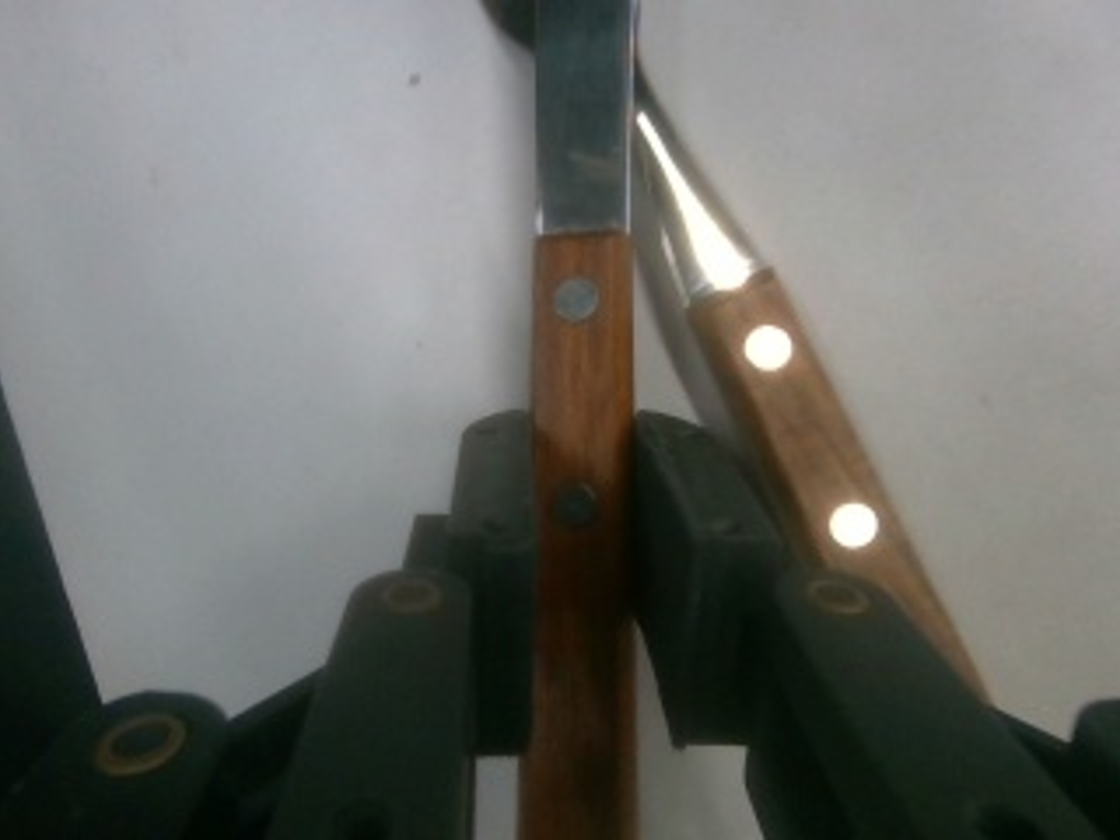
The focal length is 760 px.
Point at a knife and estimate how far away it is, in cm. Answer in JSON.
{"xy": [579, 351], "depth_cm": 8.4}
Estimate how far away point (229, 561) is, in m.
0.118
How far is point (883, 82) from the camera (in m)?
0.122
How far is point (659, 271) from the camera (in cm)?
11.9
